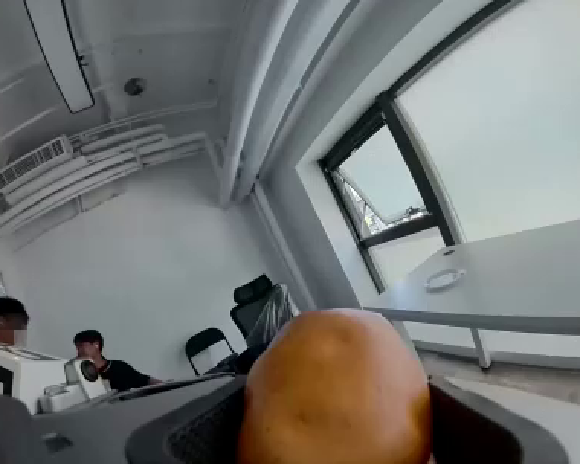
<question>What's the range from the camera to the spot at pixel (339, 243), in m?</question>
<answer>2.060</answer>
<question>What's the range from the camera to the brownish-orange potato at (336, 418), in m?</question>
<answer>0.060</answer>
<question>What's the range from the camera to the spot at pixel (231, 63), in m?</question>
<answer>2.064</answer>
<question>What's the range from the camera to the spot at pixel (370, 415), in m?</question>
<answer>0.059</answer>
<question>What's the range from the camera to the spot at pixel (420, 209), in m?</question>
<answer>1.672</answer>
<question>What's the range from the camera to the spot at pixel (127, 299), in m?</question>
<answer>2.362</answer>
